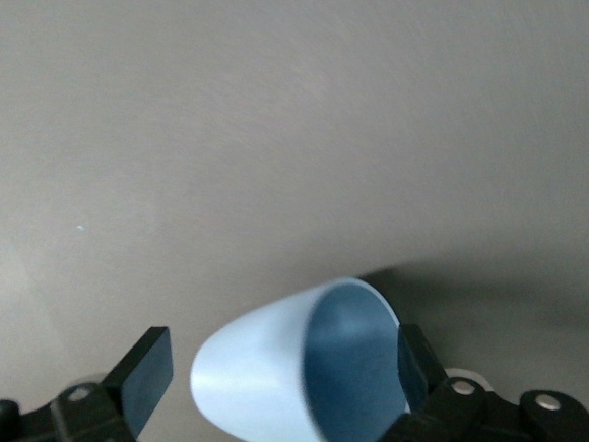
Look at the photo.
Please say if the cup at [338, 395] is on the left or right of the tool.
right
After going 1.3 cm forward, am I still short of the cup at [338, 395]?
yes
